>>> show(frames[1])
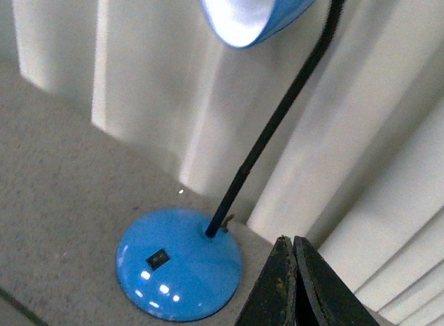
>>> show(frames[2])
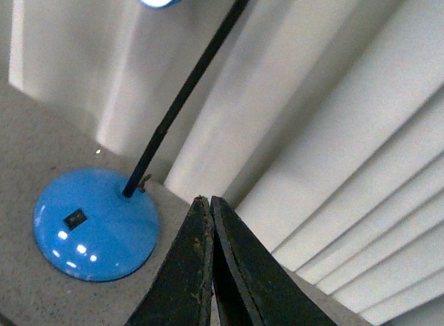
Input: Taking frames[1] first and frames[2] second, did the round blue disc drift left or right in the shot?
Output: left
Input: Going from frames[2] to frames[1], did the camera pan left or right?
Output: left
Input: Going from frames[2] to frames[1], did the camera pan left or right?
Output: left
